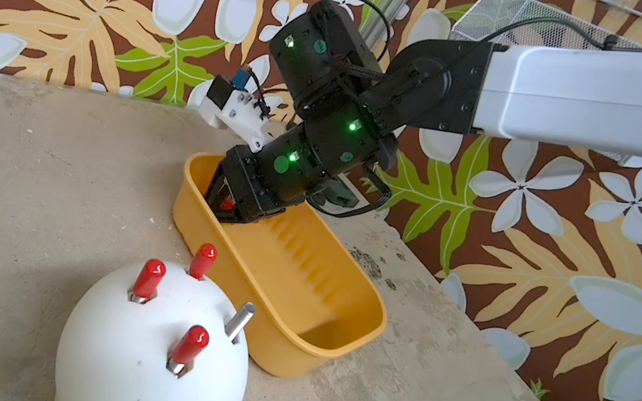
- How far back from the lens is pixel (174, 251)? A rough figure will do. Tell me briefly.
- Pixel (174, 251) sits 0.39 m from the camera.
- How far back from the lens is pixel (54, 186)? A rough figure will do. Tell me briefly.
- Pixel (54, 186) sits 0.34 m from the camera.
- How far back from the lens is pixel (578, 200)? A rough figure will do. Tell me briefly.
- Pixel (578, 200) sits 0.70 m from the camera.
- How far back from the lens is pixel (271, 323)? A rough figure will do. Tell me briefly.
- Pixel (271, 323) sits 0.33 m from the camera.
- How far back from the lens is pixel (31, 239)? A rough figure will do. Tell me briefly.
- Pixel (31, 239) sits 0.29 m from the camera.
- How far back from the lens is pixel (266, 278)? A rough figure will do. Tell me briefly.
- Pixel (266, 278) sits 0.45 m from the camera.
